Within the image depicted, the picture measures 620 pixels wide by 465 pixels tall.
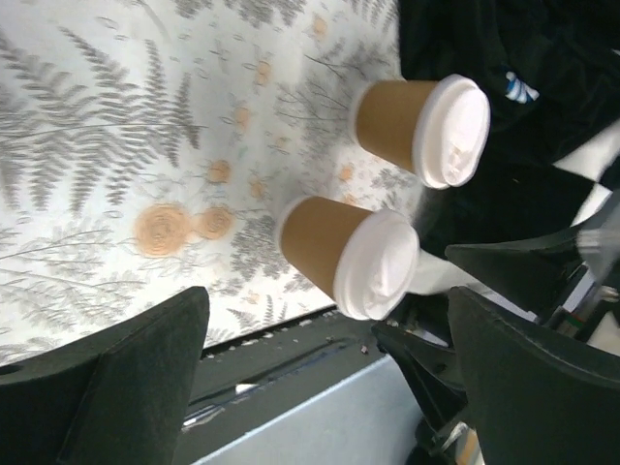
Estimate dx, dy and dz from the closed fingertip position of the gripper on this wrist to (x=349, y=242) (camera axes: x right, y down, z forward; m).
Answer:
(0.021, -0.013, 0.151)

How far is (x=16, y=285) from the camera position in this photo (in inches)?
9.72

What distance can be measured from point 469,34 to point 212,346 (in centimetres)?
35.6

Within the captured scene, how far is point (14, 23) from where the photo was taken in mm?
206

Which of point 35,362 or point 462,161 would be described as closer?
point 35,362

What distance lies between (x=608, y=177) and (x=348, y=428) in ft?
1.59

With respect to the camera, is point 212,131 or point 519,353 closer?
point 519,353

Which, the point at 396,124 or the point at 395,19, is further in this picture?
the point at 395,19

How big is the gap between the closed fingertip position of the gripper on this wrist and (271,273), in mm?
241

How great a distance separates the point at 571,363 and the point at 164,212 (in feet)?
0.88

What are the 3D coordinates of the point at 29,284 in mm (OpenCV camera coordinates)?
(-163, 30, 251)

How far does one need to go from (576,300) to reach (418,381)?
108 millimetres

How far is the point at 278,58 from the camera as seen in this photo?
0.31 meters

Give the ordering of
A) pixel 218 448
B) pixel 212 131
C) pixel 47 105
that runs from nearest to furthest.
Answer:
pixel 47 105 < pixel 212 131 < pixel 218 448

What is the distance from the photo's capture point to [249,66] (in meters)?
0.29

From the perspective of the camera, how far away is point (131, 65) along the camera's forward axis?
0.24 metres

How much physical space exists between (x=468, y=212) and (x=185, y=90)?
34.7 cm

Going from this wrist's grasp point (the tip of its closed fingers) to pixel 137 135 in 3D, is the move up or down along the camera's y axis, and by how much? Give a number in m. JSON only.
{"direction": "up", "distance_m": 0.080}

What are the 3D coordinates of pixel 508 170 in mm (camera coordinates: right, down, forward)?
(228, -72, 466)

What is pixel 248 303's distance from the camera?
1.246ft

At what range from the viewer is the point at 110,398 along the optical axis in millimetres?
86

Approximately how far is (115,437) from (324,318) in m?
0.39

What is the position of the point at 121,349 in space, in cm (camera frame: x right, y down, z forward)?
(-4.0, 2.5, 9.1)

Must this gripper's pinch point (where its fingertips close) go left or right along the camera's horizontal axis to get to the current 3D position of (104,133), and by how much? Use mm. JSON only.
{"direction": "left", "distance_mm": 126}

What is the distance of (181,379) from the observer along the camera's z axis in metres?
0.12

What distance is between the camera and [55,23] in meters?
0.22

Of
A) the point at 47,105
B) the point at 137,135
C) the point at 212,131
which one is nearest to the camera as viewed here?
the point at 47,105
